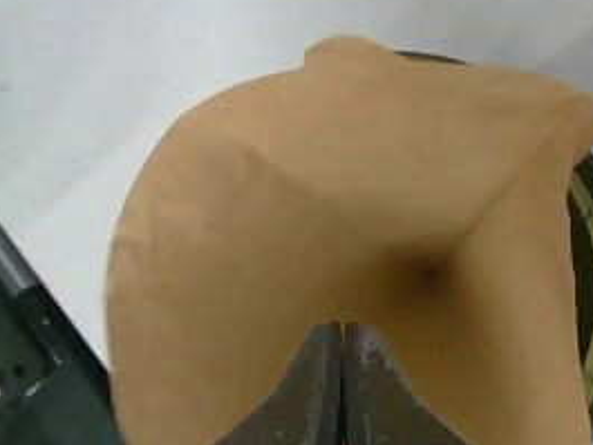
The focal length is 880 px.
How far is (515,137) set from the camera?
6.34 inches

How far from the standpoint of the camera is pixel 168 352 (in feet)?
0.608

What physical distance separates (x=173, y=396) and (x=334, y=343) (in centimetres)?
6.6

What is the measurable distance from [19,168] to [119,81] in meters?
0.073

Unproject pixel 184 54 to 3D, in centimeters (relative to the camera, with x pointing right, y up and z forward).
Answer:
(-5.3, 8.0, 42.2)

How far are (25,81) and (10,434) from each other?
184 millimetres

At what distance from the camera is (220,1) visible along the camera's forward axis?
414mm

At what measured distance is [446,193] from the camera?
18.8cm

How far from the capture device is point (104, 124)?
0.439 metres

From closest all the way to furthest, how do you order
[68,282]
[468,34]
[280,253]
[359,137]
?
[359,137], [280,253], [468,34], [68,282]

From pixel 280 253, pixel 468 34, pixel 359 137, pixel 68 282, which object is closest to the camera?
pixel 359 137

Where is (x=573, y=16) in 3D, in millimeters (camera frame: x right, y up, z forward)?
(117, 87, 364)

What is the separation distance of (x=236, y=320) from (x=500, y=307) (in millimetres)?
58

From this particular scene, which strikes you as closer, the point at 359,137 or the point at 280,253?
the point at 359,137

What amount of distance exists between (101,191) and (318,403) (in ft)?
1.166

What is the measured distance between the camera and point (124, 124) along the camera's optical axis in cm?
43.5

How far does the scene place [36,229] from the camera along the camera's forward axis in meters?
0.456

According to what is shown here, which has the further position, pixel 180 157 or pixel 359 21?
pixel 359 21

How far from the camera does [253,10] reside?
40.9cm

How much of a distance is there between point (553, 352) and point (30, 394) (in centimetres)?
36.3

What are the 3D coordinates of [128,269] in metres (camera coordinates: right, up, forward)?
(-0.035, -0.010, 0.185)

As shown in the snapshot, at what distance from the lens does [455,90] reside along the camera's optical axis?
15.3cm

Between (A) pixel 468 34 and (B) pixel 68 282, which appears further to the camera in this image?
(B) pixel 68 282
